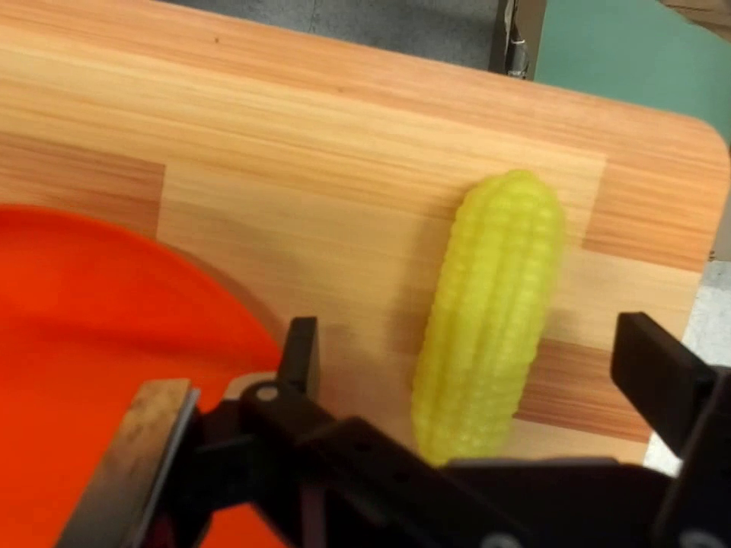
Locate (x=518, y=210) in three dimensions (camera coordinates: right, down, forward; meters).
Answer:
(0.046, -0.019, 0.168)

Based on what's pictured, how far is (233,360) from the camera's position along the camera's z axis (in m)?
0.189

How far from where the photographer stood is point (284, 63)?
0.180 meters

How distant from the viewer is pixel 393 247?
0.190 meters

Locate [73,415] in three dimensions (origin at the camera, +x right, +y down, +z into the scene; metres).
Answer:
(-0.101, 0.049, 0.194)

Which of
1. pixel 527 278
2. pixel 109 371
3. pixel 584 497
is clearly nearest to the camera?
pixel 584 497

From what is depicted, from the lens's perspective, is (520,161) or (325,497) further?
(520,161)

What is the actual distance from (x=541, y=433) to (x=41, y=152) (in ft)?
0.638

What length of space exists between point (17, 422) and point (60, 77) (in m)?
0.117

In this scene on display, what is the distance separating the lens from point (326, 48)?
7.11 inches

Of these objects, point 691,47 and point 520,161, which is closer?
point 520,161

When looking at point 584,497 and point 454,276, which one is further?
point 454,276

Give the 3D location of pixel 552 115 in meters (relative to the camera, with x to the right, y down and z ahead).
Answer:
(0.062, -0.053, 0.184)

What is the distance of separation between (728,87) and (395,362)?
70.2 cm

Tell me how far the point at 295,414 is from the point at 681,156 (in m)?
0.156

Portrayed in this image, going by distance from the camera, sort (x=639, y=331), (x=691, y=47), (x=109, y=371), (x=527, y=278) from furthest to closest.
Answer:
(x=691, y=47), (x=109, y=371), (x=527, y=278), (x=639, y=331)

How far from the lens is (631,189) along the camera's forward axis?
0.611 ft

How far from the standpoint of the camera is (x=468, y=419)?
179 mm

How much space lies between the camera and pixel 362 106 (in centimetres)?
18.3

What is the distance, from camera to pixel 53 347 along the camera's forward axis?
190mm

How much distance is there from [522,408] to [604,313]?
0.145 ft

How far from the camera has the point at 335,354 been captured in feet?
0.642

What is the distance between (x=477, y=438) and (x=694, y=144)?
0.121m
